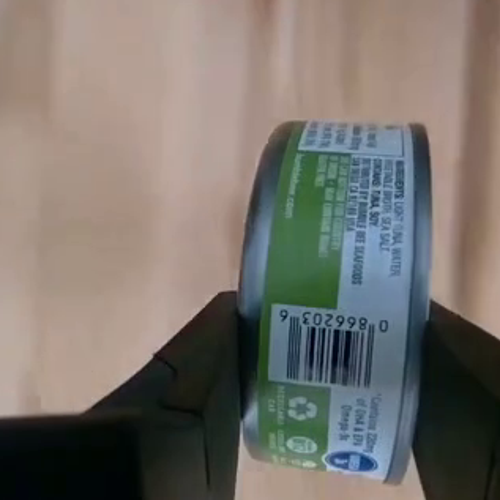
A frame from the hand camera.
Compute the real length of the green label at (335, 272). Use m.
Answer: around 0.067 m
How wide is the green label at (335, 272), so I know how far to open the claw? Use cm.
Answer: around 2.5 cm
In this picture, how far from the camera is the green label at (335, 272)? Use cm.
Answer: around 8.7 cm
